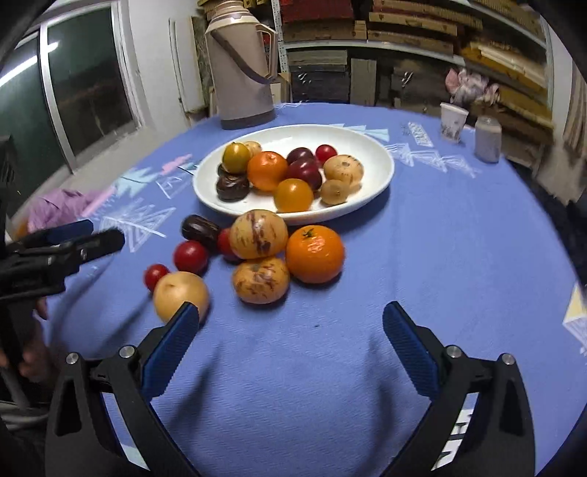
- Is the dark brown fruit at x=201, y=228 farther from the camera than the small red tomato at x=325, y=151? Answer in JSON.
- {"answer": false}
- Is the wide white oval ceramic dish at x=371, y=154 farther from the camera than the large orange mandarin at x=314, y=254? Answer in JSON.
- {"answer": true}
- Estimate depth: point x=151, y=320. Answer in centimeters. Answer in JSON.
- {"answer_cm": 15.9}
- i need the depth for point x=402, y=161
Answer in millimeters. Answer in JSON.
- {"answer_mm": 317}
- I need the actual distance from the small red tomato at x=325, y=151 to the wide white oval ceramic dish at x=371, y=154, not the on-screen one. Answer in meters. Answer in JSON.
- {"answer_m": 0.068}
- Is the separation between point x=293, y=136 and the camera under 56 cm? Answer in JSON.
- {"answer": true}
